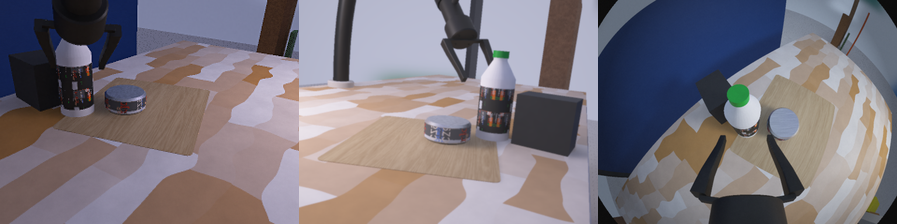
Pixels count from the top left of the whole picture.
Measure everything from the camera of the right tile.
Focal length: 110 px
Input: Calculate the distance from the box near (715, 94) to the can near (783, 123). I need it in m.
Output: 0.176 m
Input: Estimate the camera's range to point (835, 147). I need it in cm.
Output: 24.2 cm
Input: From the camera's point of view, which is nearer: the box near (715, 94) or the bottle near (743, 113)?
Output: The bottle
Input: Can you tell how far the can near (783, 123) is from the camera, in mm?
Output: 251 mm
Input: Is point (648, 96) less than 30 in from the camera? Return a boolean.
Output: True
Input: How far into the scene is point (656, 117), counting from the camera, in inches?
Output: 19.3 in
